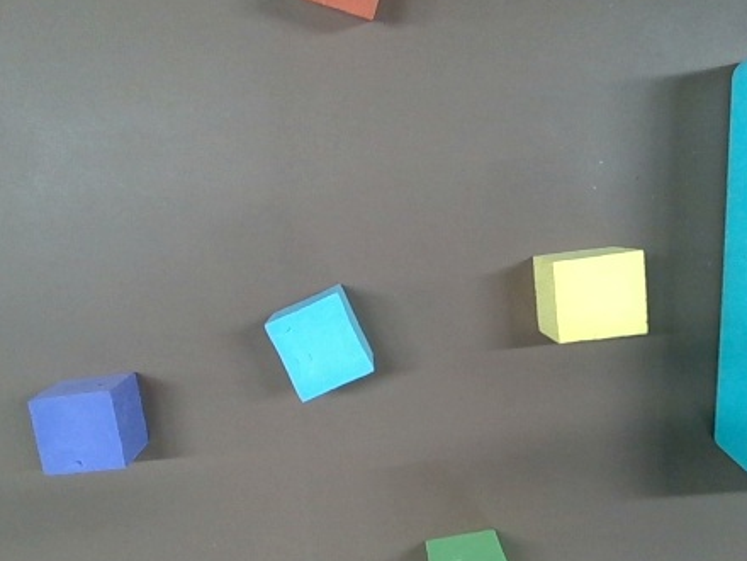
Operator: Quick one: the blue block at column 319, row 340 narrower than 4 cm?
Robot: nope
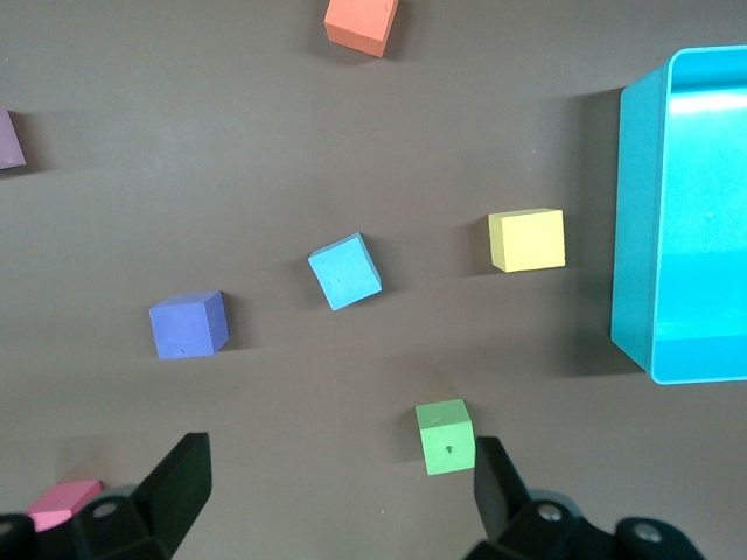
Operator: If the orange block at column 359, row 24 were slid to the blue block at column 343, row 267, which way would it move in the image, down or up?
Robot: down
